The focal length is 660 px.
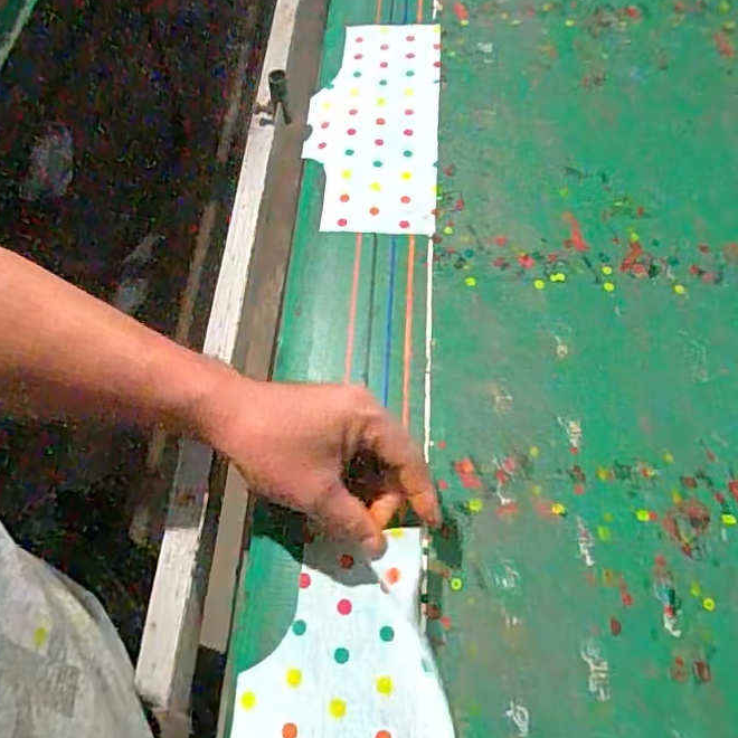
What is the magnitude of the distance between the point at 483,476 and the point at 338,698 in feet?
0.556

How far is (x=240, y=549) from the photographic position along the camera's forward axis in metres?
0.445

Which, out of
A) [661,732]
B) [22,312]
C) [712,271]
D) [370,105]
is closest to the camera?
[22,312]

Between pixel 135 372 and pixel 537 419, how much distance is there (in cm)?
29.2

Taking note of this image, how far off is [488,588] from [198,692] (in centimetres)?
19.5

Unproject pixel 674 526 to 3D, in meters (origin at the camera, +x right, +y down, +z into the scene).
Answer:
(0.208, 0.104, 0.476)

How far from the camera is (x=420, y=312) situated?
21.66 inches

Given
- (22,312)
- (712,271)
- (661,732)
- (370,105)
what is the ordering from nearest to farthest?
(22,312) → (661,732) → (712,271) → (370,105)

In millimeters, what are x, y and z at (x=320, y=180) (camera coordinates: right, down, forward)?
(-48, -189, 639)

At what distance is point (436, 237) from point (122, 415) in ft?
1.021

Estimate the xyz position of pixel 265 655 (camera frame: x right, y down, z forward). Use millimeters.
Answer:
(-67, 180, 448)

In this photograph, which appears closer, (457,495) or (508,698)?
(508,698)

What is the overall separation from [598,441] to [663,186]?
0.866ft

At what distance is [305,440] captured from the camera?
0.415m

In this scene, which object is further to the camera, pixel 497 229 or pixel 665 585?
pixel 497 229

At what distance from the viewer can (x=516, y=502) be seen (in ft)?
1.584

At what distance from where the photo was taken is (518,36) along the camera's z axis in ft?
2.337

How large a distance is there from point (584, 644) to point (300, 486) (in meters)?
0.205

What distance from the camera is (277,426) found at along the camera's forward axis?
41.3 cm

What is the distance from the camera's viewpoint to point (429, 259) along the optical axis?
56.9 centimetres

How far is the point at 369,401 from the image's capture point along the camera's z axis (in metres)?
0.423

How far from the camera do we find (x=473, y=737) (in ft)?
1.407

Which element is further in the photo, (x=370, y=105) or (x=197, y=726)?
(x=370, y=105)
